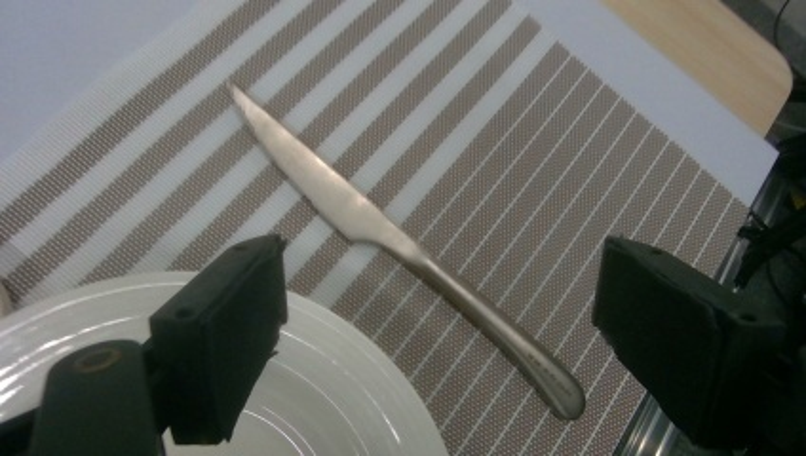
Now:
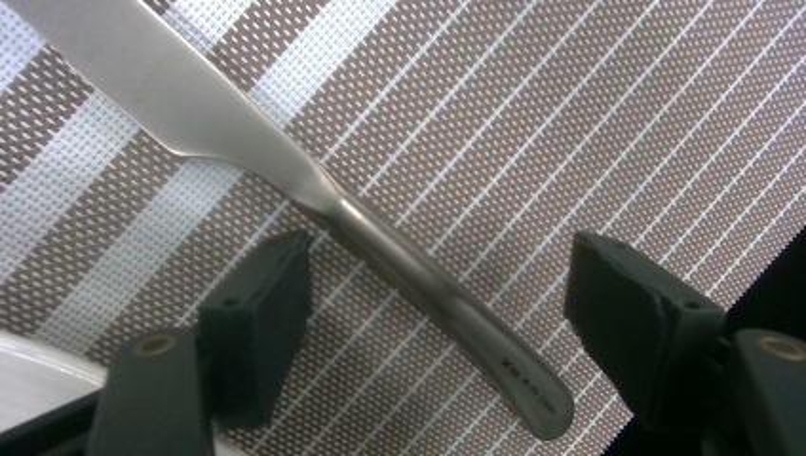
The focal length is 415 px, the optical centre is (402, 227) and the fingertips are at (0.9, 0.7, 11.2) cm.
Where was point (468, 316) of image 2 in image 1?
[505, 329]
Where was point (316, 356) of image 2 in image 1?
[417, 354]
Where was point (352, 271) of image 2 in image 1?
[434, 302]
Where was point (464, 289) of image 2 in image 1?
[500, 312]
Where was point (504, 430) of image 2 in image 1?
[541, 416]
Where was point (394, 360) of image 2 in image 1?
[462, 359]
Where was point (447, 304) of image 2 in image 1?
[491, 322]
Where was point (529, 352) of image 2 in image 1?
[550, 356]
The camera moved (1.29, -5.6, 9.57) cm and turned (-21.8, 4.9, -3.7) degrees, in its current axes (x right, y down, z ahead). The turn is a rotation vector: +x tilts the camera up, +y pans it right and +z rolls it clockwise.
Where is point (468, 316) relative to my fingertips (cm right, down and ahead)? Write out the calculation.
Same point in image 1: (505, 329)
Lens distortion: small
With the camera's turn undone = (505, 329) rotated by (21.8, -4.9, 3.7) degrees = (464, 173)
Parallax in y = 173 - 316 = -143 px
Pixels from centre = 173 - 227 = -54 px
Depth = (focal length * move down - pixels from centre * move ahead) / parallax = (415 * (-5.6) - (-54) * 9.57) / (-143) = (-2324 - (-516.78)) / (-143) = -1807.22 / (-143) = 12.6 cm
Right of the camera = (x - centre x) * depth / focal length = (468 - 402) * 12.6 / 415 = 2.0 cm
Down from the camera = (y - centre y) * depth / focal length = (316 - 227) * 12.6 / 415 = 2.7 cm
From the fingertips = (right, down, depth) - fingertips = (2.0, 2.7, 12.6) - (0.9, 0.7, 11.2) = (1.1, 2.0, 1.4) cm
Would closing now pinch that exact spot? no
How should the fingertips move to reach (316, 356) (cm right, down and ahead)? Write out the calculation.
Same point in image 1: (417, 354)
Lens distortion: small
With the camera's turn undone = (417, 354) rotated by (21.8, -4.9, 3.7) degrees = (378, 192)
Parallax in y = 192 - 356 = -164 px
Pixels from centre = 192 - 227 = -35 px
Depth = (focal length * move down - pixels from centre * move ahead) / parallax = (415 * (-5.6) - (-35) * 9.57) / (-164) = (-2324 - (-334.95)) / (-164) = -1989.05 / (-164) = 12.1 cm
Right of the camera = (x - centre x) * depth / focal length = (316 - 402) * 12.1 / 415 = -2.5 cm
Down from the camera = (y - centre y) * depth / focal length = (356 - 227) * 12.1 / 415 = 3.8 cm
From the fingertips = (right, down, depth) - fingertips = (-2.5, 3.8, 12.1) - (0.9, 0.7, 11.2) = (-3.4, 3.1, 0.9) cm
Would closing now pinch that exact spot? no
